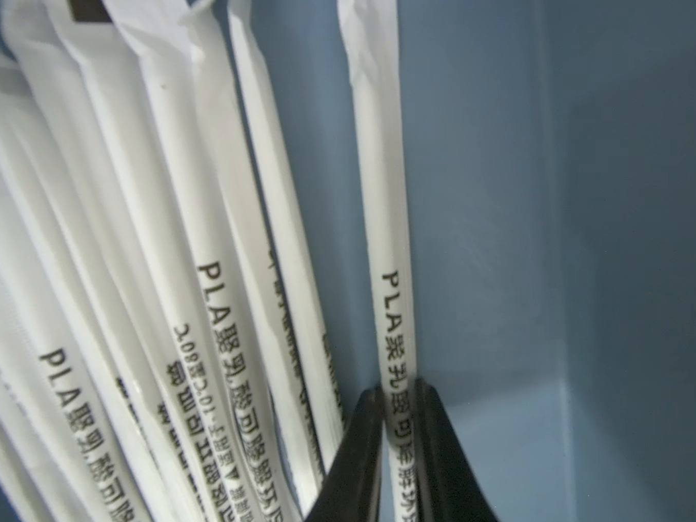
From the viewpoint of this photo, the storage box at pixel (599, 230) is 79 millimetres away.
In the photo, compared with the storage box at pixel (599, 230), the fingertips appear lower.
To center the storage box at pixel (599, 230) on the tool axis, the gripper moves 46 millimetres right and 49 millimetres up.
